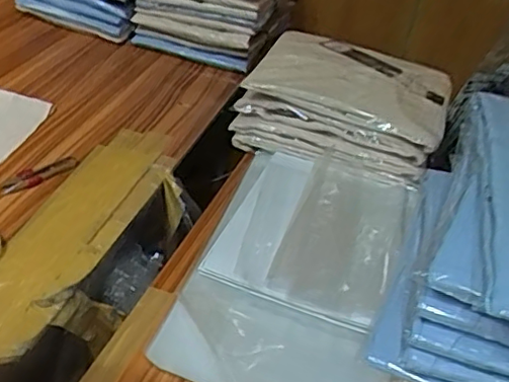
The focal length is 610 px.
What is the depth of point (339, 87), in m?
0.809
